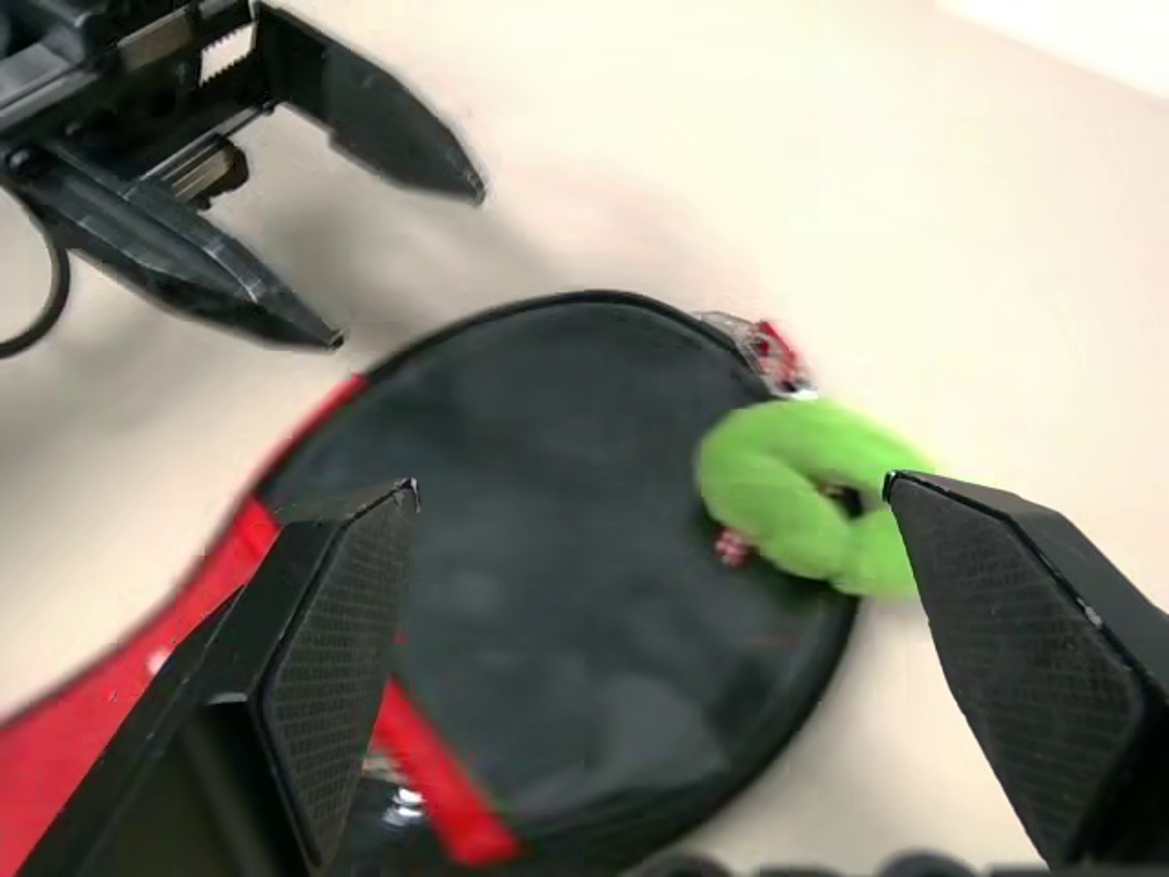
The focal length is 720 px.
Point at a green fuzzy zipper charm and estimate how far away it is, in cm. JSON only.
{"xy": [773, 464], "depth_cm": 20.8}
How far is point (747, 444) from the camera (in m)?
0.21
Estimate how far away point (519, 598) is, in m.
0.22
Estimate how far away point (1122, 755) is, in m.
0.06
